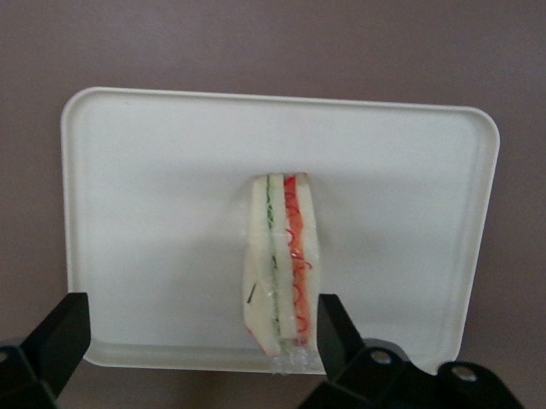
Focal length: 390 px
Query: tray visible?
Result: Yes.
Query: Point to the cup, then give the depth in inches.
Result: I can't spot any cup.
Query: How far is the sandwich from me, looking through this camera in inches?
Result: It's about 11.9 in away.
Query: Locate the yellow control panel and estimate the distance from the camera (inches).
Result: I'd need a view that shows the yellow control panel, and this one doesn't.
